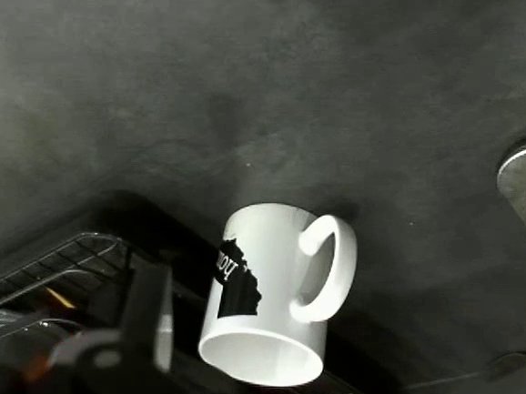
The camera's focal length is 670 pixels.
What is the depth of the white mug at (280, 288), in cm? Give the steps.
True size ≈ 13.3 cm
Edge pixels: (259, 385), (298, 208)
Size in pixels = √((298 − 259)² + (385 − 208)²) = 181 px
Depth = focal length × true size / size in pixels = 670 × 13.3 / 181 = 49.2 cm
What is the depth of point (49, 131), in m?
0.470
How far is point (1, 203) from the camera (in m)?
0.554
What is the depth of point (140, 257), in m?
0.489
